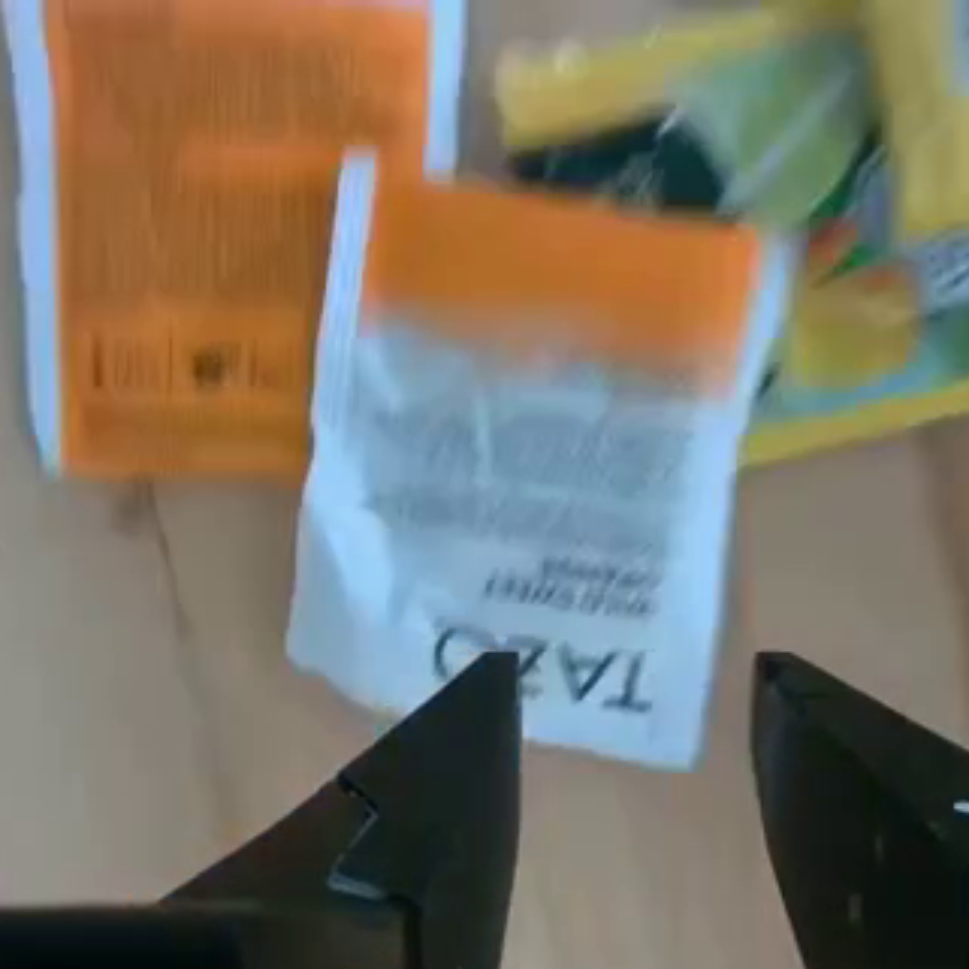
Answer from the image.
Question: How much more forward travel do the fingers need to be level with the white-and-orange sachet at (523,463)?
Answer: Estimated 4.1 cm.

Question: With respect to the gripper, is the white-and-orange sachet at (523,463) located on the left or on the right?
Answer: Left.

